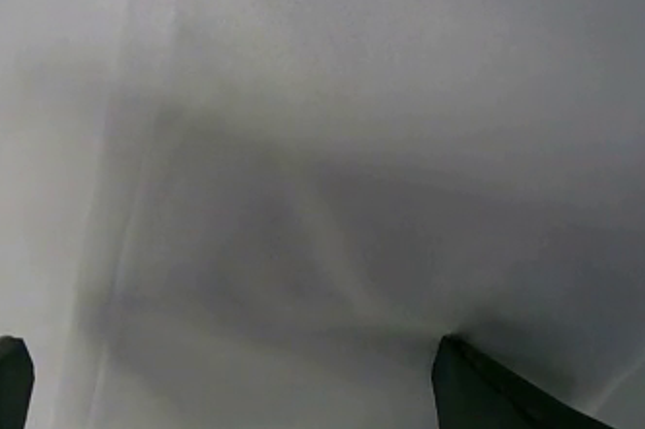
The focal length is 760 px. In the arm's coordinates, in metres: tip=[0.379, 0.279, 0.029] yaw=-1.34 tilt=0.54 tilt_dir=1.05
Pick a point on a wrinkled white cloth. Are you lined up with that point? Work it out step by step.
Wrinkled white cloth: at (232, 96)
Going straight down, the gripper lands at: (263, 317)
Gap right in the image ≈ -0.005 m
Gap up in the image ≈ 0.047 m
Image right, in the arm's axes = (cos(yaw), sin(yaw)) = (cos(-1.34), sin(-1.34)) = (0.229, -0.973)
Image up, in the arm's axes = (-sin(yaw), cos(yaw)) = (0.973, 0.229)
Move = gap right * image right + gap up * image up = -0.005 * (0.229, -0.973) + 0.047 * (0.973, 0.229) = (0.045, 0.016) m
Goal = tip + move = (0.379, 0.279) + (0.045, 0.016) = (0.424, 0.295) m
Distance to move = sqrt(0.045^2 + 0.016^2) = 0.048 m
Lined up (within 0.02 m)? 0.048 >= 0.02, so no
